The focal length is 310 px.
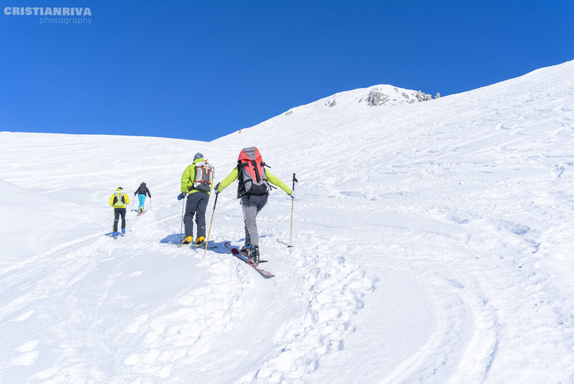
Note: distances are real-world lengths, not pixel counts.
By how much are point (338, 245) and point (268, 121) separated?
192ft

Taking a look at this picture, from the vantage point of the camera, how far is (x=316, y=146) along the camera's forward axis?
84.1 ft

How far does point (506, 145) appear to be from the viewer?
1286 centimetres

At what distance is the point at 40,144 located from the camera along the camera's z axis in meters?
31.6

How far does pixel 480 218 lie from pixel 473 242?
141 centimetres

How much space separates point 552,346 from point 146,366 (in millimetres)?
4130

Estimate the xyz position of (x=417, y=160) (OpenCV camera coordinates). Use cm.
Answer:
(604, -146, 1451)

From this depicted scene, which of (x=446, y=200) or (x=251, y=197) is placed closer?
(x=251, y=197)

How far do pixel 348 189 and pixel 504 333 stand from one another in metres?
9.12

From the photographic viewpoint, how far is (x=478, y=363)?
2.85 m

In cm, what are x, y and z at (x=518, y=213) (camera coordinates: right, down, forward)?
(469, 43, 636)

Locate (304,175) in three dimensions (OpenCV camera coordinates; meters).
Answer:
(0.93, -0.88, 16.94)

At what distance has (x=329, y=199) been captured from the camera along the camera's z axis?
37.0 ft

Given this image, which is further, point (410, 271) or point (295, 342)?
point (410, 271)

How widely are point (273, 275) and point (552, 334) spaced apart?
12.1 feet

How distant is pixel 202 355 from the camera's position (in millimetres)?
3757

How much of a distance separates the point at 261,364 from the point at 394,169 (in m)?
11.8

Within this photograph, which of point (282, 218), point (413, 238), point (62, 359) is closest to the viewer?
point (62, 359)

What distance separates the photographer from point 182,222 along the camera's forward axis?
9731 millimetres

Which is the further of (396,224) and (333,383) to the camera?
(396,224)

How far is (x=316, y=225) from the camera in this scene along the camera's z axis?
26.9 ft

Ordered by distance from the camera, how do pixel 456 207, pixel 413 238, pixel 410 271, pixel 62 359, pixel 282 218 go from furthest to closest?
pixel 282 218
pixel 456 207
pixel 413 238
pixel 410 271
pixel 62 359

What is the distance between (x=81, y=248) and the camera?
8380 millimetres
